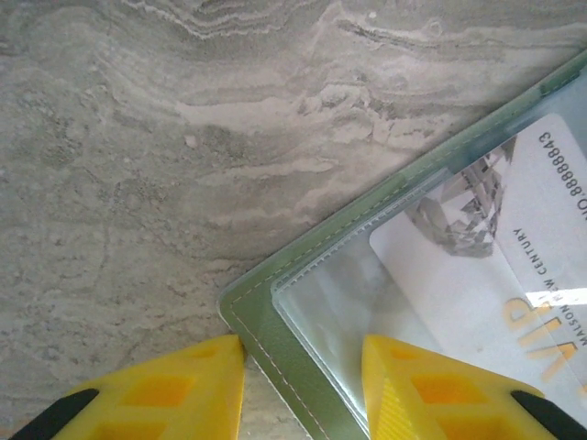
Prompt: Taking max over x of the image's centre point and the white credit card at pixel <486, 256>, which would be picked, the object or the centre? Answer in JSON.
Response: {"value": "the object"}

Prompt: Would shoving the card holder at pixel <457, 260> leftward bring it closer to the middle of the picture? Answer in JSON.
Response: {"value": "yes"}

